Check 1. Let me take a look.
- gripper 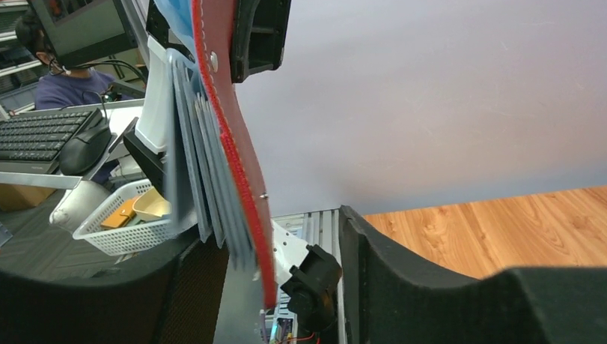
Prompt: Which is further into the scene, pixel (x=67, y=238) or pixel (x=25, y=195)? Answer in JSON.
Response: {"estimate": "pixel (x=25, y=195)"}

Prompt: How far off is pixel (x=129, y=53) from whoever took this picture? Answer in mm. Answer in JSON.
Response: {"estimate_mm": 526}

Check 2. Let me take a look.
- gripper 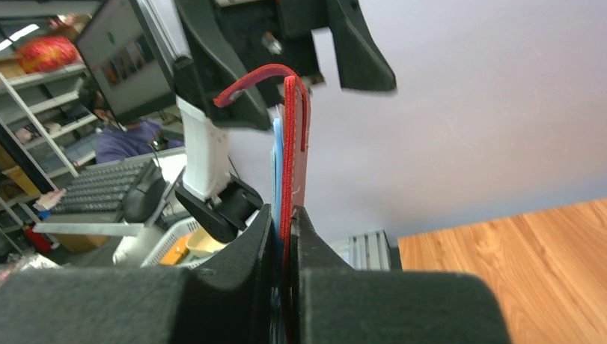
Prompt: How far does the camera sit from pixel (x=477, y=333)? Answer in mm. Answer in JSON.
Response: {"estimate_mm": 30}

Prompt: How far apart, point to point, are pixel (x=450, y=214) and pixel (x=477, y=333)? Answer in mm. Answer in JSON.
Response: {"estimate_mm": 804}

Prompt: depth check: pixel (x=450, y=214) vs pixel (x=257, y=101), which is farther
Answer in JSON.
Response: {"estimate": "pixel (x=450, y=214)"}

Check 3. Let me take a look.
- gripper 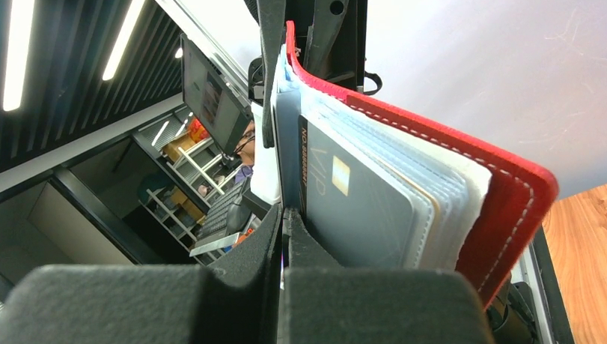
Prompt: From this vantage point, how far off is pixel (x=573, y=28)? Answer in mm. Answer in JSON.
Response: {"estimate_mm": 485}

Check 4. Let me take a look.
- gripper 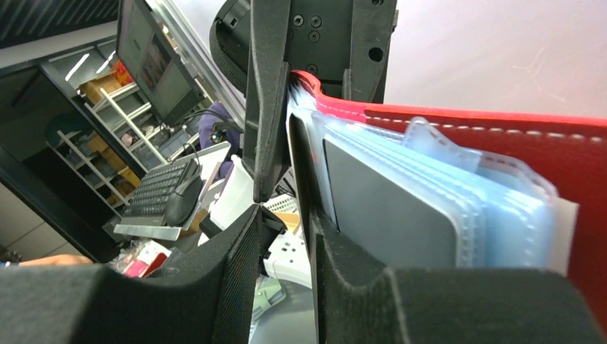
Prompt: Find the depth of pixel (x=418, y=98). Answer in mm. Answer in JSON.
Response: {"estimate_mm": 580}

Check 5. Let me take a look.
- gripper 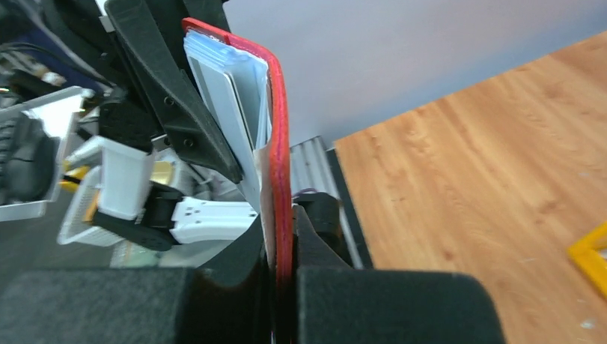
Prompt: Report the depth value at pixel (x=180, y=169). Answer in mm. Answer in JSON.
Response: {"estimate_mm": 755}

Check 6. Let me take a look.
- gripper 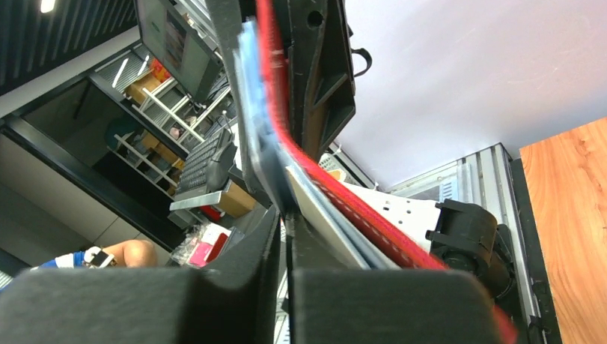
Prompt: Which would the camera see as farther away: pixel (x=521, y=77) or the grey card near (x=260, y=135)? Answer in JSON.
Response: {"estimate": "pixel (x=521, y=77)"}

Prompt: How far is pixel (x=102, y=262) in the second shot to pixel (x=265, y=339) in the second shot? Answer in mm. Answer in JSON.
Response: {"estimate_mm": 3787}

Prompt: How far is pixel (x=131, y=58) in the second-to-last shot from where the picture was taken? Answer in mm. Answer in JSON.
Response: {"estimate_mm": 189}

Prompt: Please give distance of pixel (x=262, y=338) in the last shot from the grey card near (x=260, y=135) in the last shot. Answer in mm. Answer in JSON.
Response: {"estimate_mm": 70}

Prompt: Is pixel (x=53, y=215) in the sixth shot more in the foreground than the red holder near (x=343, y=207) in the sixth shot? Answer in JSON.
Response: {"estimate": false}

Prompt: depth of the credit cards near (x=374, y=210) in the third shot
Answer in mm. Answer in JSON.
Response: {"estimate_mm": 93}

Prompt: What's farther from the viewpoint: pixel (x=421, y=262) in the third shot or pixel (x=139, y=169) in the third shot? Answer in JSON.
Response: {"estimate": "pixel (x=139, y=169) in the third shot"}

